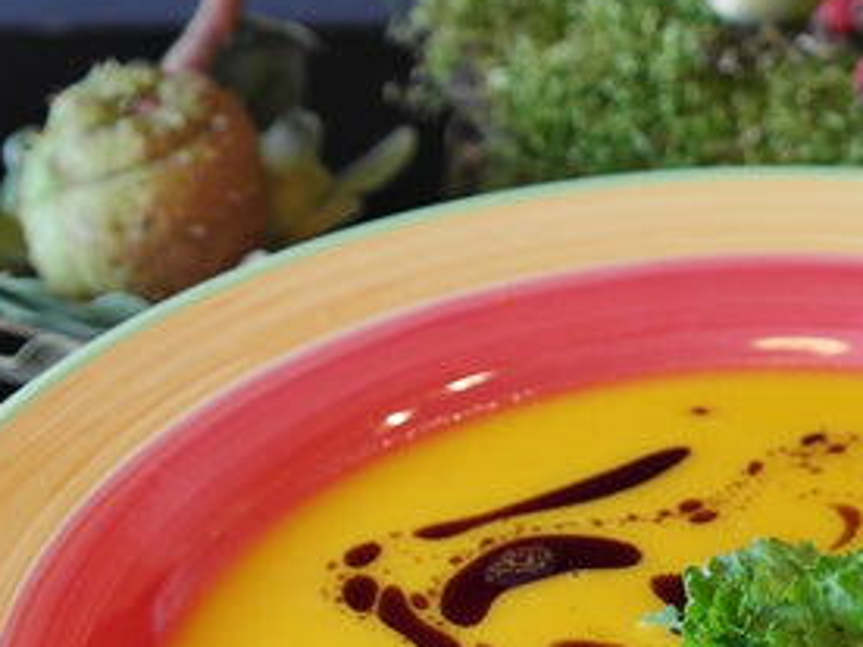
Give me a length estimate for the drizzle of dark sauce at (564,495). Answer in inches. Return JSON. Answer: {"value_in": 1.5}
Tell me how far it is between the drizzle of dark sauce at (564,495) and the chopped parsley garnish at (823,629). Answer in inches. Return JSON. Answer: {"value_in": 2.4}
